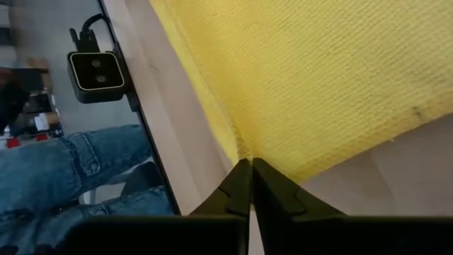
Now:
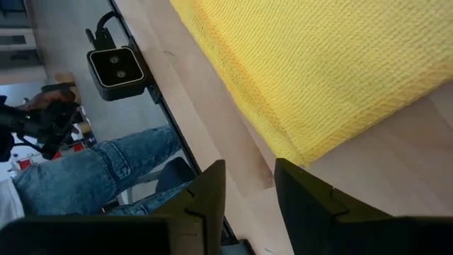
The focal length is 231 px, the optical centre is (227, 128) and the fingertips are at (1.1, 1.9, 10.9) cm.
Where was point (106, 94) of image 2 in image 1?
[82, 97]
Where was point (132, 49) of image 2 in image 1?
[116, 55]
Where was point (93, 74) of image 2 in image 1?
[71, 75]
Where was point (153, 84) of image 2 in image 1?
[133, 92]
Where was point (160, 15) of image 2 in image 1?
[148, 27]
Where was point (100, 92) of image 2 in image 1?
[77, 94]
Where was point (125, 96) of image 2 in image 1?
[102, 101]
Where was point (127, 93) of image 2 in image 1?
[104, 97]
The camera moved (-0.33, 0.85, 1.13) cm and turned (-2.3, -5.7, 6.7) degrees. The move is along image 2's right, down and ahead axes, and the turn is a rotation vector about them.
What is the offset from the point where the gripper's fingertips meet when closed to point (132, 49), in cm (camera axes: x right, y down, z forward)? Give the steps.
In image 1: (116, 55)
Lens distortion: small
Corrected for the turn = (116, 55) rotated by (2.3, 5.7, -6.7) degrees = (134, 60)
Shift in y = 60 − 49 = 11 px
Pixels from centre = 60 − 128 = -68 px
Depth = (focal length × move down − pixels from centre × move ahead) ÷ shift = (231 × 0.85 − (-68) × 1.13) ÷ 11 = (196.35 − (-76.84)) ÷ 11 = 273.19 ÷ 11 = 24.8 cm
Right of the camera ≈ -10.3 cm
Down from the camera ≈ -8.6 cm
Offset = (right, down, depth) − fingertips = (-10.3, -8.6, 24.8) − (1.1, 1.9, 10.9) = (-11.4, -10.5, 13.9) cm
Would the fingertips close on that exact spot? no
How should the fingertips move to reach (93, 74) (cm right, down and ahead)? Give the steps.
In image 1: (71, 75)
Lens distortion: small
Corrected for the turn = (71, 75) rotated by (2.3, 5.7, -6.7) degrees = (96, 85)
Shift in y = 85 − 74 = 11 px
Pixels from centre = 85 − 128 = -43 px
Depth = (focal length × move down − pixels from centre × move ahead) ÷ shift = (231 × 0.85 − (-43) × 1.13) ÷ 11 = (196.35 − (-48.59)) ÷ 11 = 244.94 ÷ 11 = 22.3 cm
Right of the camera ≈ -13.2 cm
Down from the camera ≈ -5.4 cm
Offset = (right, down, depth) − fingertips = (-13.2, -5.4, 22.3) − (1.1, 1.9, 10.9) = (-14.3, -7.3, 11.4) cm
Would the fingertips close on that exact spot? no
